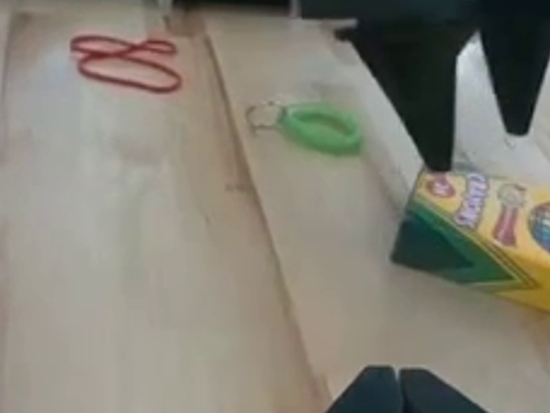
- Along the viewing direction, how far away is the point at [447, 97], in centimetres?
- Somewhere near 34.2 centimetres.
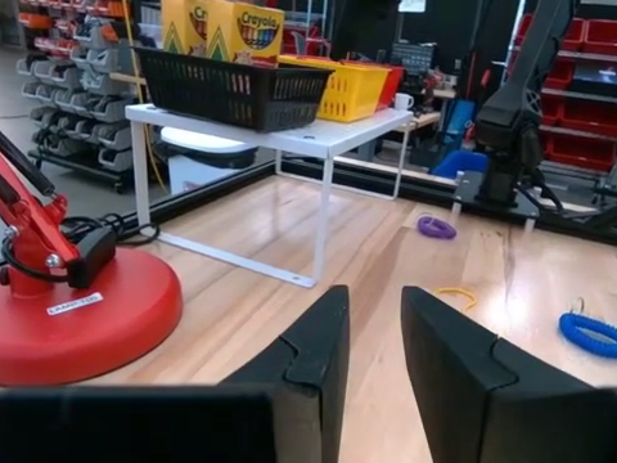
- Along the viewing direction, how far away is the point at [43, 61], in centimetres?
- Somewhere near 278.8 centimetres.
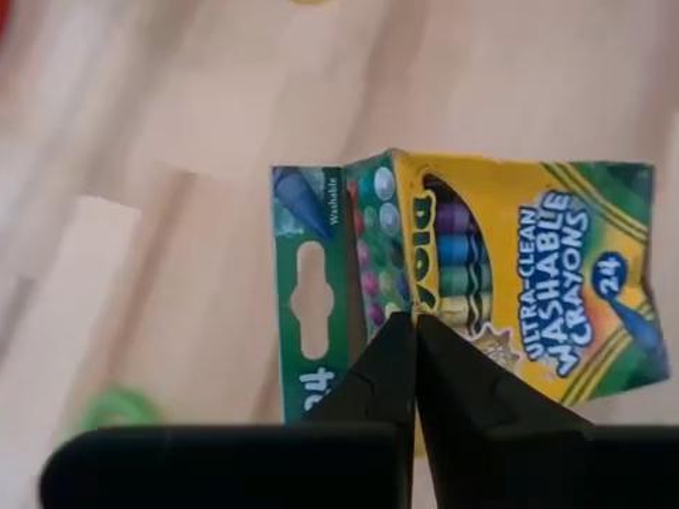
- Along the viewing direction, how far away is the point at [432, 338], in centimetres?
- Somewhere near 8.9 centimetres.
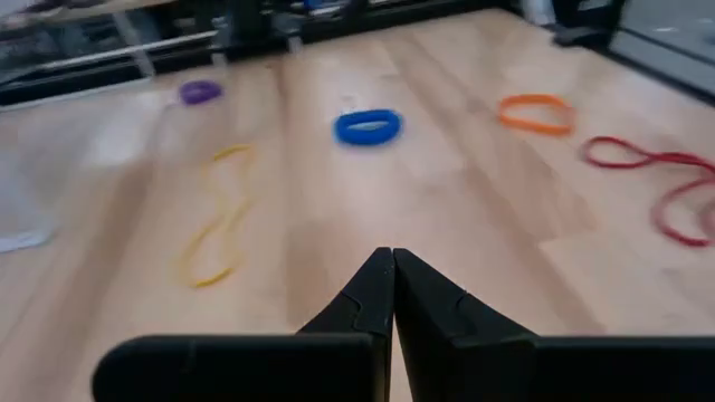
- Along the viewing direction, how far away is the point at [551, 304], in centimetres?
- Somewhere near 17.5 centimetres.
